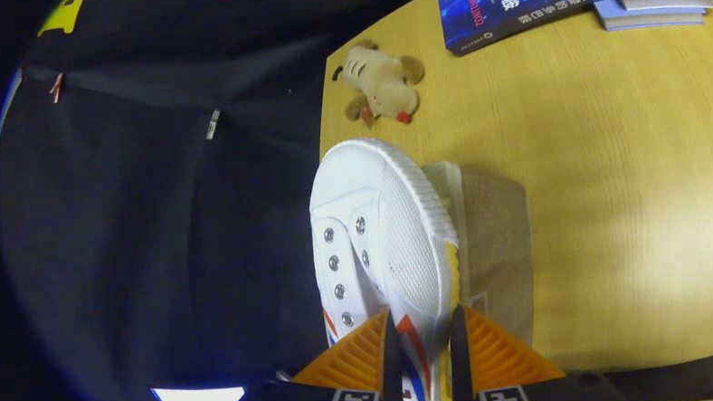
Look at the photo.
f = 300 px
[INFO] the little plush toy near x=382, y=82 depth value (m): 0.484
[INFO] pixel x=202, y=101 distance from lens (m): 0.961
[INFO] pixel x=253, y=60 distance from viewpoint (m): 0.852
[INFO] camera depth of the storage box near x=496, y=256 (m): 0.241
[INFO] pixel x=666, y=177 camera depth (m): 0.184
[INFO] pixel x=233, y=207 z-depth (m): 0.986
